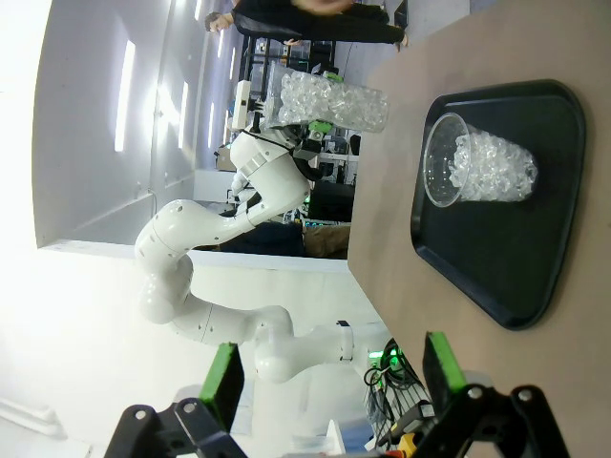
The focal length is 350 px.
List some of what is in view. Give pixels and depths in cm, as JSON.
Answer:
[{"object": "tray", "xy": [549, 239], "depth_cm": 27.9}, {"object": "held cup", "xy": [334, 100], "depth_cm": 37.8}]

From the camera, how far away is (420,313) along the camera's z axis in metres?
0.550

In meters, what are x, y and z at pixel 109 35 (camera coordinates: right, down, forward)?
(-1.800, -1.871, 2.365)

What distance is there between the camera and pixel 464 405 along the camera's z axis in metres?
0.076

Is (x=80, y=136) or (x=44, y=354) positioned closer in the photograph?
(x=44, y=354)

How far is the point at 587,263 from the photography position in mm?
229

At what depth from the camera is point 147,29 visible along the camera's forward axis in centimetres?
303.1

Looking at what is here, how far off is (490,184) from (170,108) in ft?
15.099

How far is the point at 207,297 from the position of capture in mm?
1907

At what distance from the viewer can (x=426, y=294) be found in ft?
1.759

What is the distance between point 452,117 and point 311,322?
1.817 meters

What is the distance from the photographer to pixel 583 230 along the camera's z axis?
0.235 metres

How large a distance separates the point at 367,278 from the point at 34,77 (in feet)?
7.713

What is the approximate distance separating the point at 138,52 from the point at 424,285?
3769mm

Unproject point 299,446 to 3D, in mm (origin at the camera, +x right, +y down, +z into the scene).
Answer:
(-22, 725, 1049)

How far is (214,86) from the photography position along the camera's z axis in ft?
17.181

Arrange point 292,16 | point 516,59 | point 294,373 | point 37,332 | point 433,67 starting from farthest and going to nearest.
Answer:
point 292,16
point 37,332
point 294,373
point 433,67
point 516,59

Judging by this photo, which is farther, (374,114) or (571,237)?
(374,114)
